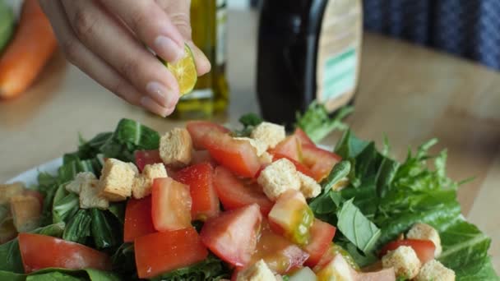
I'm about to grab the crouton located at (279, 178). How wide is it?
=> 1.8cm
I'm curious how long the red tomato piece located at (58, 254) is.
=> 4.4cm
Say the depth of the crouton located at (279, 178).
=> 53.3cm
